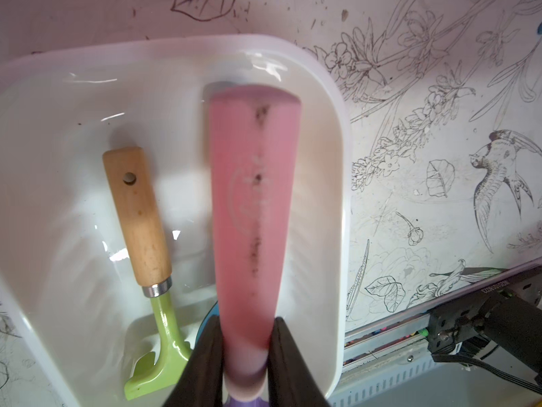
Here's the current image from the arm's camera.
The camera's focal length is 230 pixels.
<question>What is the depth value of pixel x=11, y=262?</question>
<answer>89 mm</answer>
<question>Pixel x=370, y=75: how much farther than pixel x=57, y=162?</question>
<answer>60 mm</answer>
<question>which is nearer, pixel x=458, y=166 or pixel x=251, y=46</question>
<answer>pixel x=251, y=46</answer>
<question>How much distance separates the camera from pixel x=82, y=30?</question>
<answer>112 mm</answer>
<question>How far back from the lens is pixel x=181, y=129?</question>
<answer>143 mm</answer>
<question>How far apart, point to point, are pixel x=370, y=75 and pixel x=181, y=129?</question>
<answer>145 mm</answer>
